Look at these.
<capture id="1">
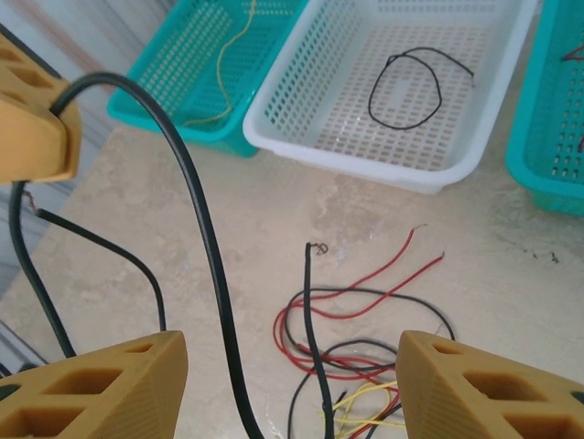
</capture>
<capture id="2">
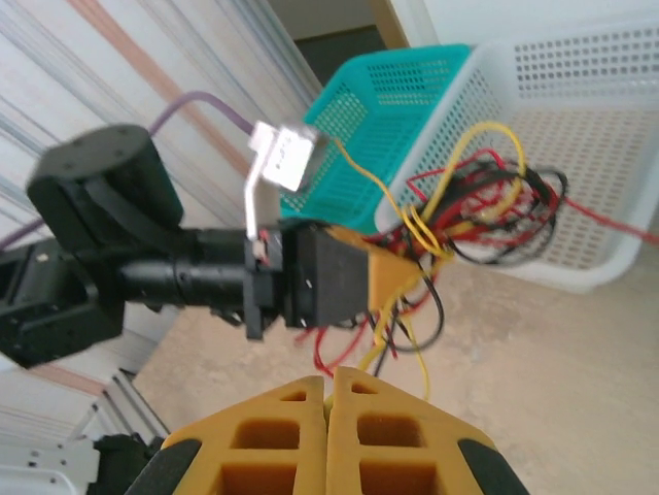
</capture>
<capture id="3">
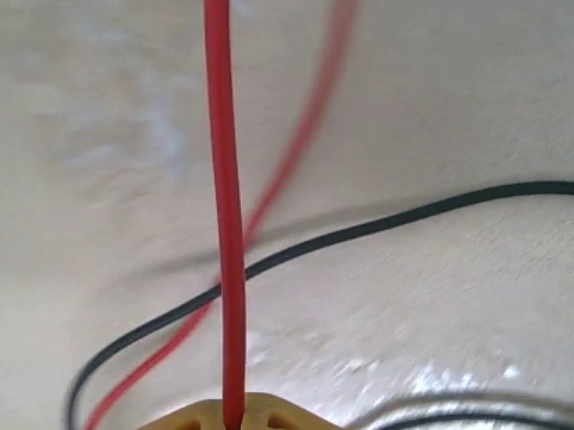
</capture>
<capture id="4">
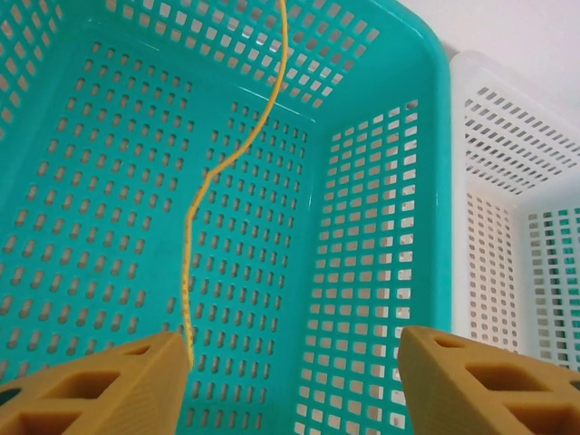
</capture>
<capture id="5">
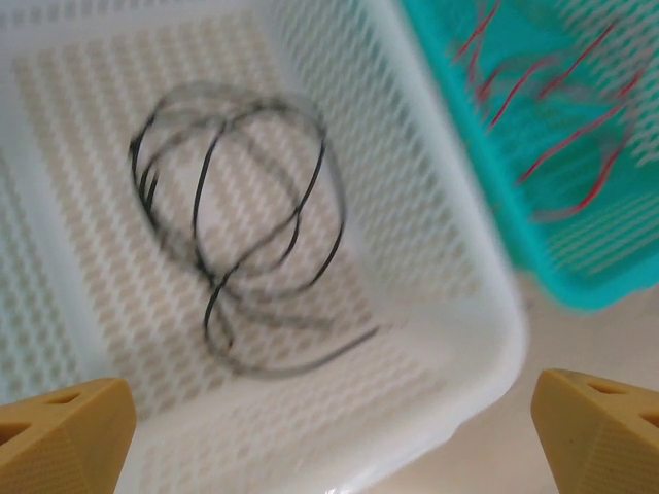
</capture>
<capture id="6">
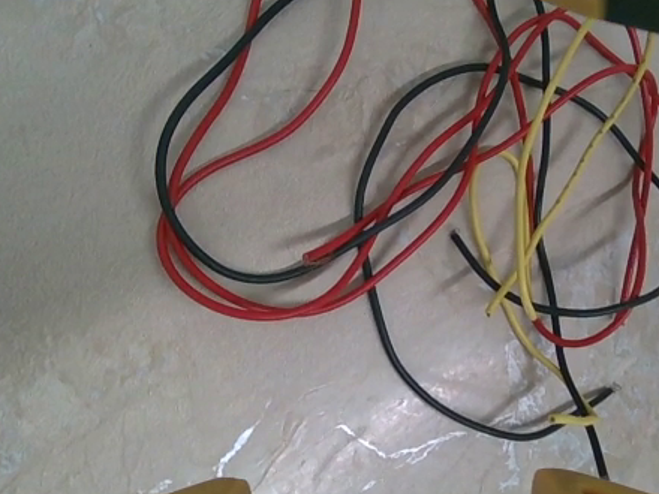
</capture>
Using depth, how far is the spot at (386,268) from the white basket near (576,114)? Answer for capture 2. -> 47.1 centimeters.
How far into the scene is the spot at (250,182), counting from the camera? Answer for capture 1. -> 53.1 centimeters.
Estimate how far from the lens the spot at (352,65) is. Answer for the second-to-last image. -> 25.2 centimeters.
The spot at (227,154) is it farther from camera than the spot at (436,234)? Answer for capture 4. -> Yes.
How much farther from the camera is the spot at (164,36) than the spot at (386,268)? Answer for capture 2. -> 48.0 centimeters.
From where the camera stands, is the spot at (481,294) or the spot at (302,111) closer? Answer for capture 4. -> The spot at (302,111).
